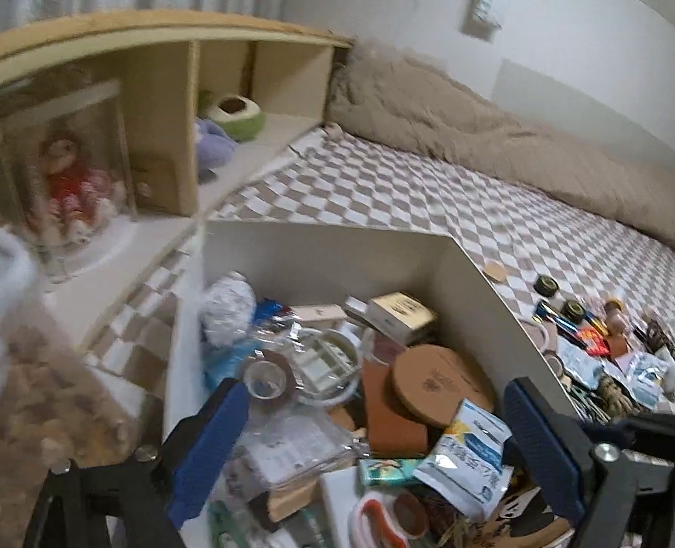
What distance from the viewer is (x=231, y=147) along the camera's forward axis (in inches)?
22.13

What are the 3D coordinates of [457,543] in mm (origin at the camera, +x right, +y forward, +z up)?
(78, 171, -187)

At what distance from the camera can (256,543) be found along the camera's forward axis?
0.574 feet

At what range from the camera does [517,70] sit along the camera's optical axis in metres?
1.018

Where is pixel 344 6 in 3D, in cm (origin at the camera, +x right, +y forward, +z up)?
(-0.4, 102.2, 103.6)

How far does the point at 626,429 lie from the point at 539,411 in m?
0.119

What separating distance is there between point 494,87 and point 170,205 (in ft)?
4.026

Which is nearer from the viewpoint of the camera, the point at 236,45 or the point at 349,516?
the point at 349,516

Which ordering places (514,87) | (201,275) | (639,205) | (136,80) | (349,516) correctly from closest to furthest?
(349,516)
(201,275)
(136,80)
(639,205)
(514,87)

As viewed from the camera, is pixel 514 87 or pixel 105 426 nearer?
pixel 105 426

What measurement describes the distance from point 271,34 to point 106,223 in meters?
0.412

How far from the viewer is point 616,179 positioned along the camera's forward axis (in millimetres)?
885

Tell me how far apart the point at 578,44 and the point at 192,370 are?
5.151ft

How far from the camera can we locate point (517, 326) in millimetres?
258

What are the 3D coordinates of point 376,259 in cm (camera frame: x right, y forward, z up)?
(4.1, 36.0, 1.6)

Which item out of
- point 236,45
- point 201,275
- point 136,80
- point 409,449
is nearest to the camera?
point 409,449

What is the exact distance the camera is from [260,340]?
0.285 meters

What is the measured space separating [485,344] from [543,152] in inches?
38.80

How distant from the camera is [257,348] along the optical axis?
0.274 metres

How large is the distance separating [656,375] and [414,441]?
16.88 inches

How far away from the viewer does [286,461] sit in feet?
0.672

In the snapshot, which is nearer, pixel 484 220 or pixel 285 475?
pixel 285 475

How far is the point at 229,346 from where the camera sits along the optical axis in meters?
0.268
